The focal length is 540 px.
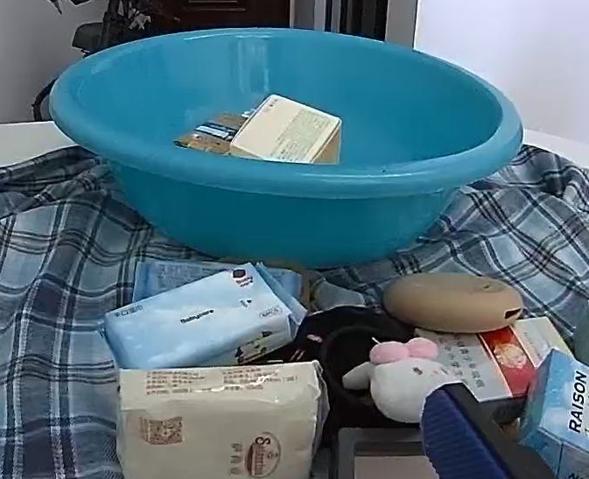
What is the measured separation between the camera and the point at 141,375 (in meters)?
0.188

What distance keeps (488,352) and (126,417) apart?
18.2 centimetres

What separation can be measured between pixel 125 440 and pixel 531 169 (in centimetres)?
47.7

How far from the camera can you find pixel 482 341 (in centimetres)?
27.0

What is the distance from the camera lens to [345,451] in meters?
0.194

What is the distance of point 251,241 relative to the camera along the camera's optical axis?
1.019ft

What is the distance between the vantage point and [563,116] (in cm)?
178.3

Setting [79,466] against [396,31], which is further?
[396,31]

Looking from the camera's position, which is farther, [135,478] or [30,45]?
[30,45]

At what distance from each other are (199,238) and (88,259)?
2.97 inches

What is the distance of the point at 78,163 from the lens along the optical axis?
417mm

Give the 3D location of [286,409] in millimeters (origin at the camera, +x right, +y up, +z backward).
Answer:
(-2, -62, -191)

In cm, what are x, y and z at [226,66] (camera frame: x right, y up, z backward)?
(-6.4, 17.1, -51.1)

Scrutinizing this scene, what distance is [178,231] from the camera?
1.083 ft

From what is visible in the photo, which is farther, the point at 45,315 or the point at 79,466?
the point at 45,315

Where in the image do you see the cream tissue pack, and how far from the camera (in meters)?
[220,430], 0.188 meters

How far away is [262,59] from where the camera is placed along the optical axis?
523 millimetres

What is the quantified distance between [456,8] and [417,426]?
163.2 centimetres
